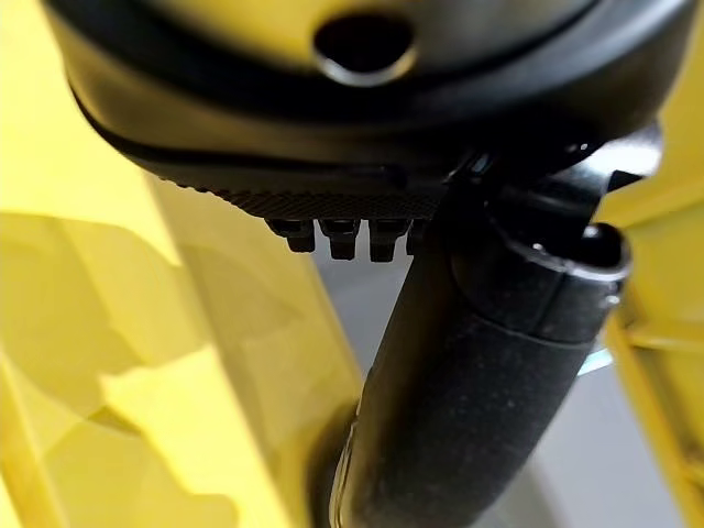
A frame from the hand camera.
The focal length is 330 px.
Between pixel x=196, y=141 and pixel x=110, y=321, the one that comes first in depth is pixel x=196, y=141.
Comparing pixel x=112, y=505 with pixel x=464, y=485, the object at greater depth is pixel x=112, y=505.
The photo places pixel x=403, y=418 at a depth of 7.7 cm.
